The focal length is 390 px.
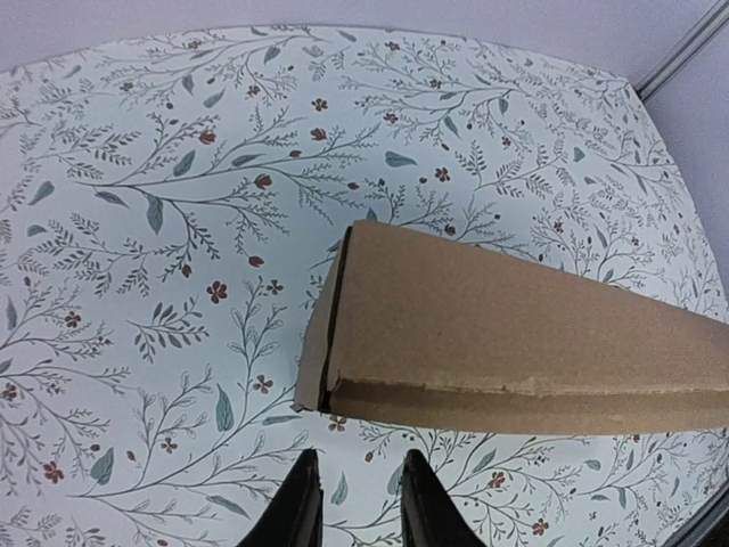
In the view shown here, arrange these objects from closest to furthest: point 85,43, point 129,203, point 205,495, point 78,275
point 205,495 → point 78,275 → point 129,203 → point 85,43

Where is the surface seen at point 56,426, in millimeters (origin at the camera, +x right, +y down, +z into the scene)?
(-239, 125, 222)

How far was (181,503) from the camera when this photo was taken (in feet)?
0.75

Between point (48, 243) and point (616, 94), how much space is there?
813 millimetres

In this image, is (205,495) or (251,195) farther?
(251,195)

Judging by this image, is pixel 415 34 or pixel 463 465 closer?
pixel 463 465

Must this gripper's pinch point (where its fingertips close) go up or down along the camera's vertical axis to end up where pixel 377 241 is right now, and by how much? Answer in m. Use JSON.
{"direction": "up", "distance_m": 0.061}

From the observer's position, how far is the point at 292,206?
0.33m

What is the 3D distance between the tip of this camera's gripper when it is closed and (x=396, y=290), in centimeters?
4.9

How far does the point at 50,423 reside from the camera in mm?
221

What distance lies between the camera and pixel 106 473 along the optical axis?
0.22 meters

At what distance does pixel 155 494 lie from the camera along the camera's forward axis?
0.23m

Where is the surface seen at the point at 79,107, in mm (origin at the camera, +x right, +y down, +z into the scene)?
(-299, -169, 313)

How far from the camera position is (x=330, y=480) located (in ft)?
0.85

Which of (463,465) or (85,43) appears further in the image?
(85,43)

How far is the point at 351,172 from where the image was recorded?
34.9 cm

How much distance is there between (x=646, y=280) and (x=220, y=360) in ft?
1.57

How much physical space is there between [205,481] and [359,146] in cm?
31.8

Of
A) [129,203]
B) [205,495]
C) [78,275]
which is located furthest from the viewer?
[129,203]

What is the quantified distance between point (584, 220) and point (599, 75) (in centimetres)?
34.6

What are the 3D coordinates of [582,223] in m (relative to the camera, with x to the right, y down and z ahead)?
(0.254, -0.050, 0.395)

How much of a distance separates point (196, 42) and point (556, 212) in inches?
17.79

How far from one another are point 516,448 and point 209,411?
254 millimetres

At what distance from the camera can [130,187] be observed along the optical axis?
29.9 centimetres

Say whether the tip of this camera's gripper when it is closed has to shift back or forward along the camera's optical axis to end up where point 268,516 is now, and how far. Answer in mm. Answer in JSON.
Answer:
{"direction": "back", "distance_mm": 30}

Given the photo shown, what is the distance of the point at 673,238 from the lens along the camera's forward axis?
437 millimetres

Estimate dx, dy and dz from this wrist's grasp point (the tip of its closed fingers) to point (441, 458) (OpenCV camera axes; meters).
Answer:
(0.064, 0.100, 0.187)
